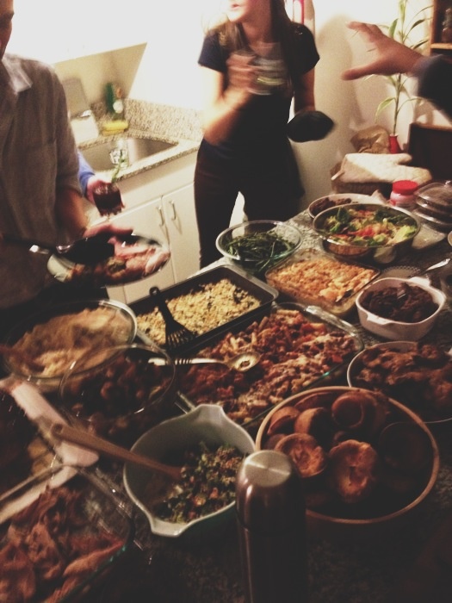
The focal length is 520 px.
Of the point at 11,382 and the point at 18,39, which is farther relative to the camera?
the point at 18,39

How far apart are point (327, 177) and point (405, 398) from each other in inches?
95.4

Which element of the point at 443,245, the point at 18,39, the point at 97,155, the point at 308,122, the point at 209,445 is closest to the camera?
the point at 209,445

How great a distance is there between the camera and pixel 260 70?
7.68 ft

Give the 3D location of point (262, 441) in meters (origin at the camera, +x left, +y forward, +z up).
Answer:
(-0.07, 0.94, -0.25)

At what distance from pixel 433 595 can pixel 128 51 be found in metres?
3.63

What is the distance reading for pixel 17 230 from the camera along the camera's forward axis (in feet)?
5.51

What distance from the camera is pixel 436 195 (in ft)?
6.39

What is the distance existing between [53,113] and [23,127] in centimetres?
11

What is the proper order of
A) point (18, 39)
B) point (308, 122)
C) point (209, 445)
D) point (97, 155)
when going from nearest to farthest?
point (209, 445)
point (308, 122)
point (18, 39)
point (97, 155)

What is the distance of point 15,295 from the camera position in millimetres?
1714

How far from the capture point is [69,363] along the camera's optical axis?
121 cm

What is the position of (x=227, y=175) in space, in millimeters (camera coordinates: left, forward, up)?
(-8, 2496, 609)

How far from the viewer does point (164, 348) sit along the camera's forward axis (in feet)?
4.39

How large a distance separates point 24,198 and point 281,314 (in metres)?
0.93

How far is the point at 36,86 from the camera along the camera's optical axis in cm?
161

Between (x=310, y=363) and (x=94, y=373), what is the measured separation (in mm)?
494

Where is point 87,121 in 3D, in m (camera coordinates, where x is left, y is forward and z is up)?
(0.92, 3.44, 1.20)

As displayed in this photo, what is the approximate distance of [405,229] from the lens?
1804 millimetres

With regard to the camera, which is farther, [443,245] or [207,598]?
[443,245]

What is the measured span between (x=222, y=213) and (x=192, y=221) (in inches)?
33.1

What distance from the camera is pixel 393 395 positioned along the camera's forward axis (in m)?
1.07

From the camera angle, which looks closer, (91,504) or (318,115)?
(91,504)
